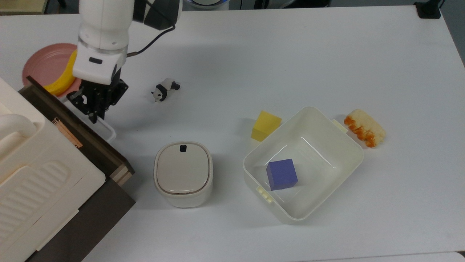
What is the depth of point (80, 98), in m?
0.663
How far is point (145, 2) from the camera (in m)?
0.597
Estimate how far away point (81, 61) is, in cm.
55.9
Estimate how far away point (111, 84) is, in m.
0.648
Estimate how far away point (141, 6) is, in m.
0.600
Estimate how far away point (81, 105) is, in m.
0.670
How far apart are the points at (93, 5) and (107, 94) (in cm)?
22.0
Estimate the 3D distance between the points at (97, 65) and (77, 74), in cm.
3.7
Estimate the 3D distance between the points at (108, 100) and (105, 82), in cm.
15.0
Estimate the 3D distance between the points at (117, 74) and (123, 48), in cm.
7.1
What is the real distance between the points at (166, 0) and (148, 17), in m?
0.047
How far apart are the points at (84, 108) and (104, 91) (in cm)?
5.5
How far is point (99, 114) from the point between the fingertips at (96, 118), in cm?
1.4
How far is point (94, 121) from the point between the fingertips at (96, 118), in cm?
1.7
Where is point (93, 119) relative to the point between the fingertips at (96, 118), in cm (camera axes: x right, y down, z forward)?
0.1, 0.2, -1.9
